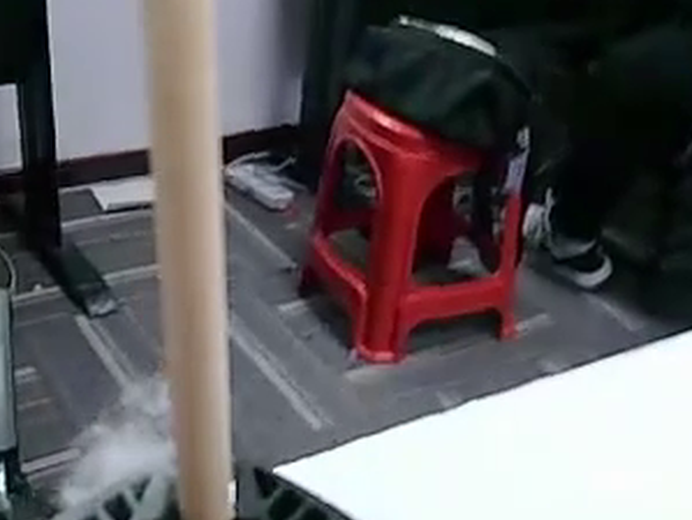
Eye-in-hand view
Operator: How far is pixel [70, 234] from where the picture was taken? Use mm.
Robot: 1886 mm from the camera.
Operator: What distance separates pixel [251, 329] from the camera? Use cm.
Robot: I'd estimate 170.1 cm.
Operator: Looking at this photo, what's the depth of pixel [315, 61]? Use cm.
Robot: 215.6 cm or so.
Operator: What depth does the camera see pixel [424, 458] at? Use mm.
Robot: It's 509 mm away.
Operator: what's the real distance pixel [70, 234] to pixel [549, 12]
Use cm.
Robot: Approximately 100.0 cm.
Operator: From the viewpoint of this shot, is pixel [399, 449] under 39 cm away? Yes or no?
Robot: No.
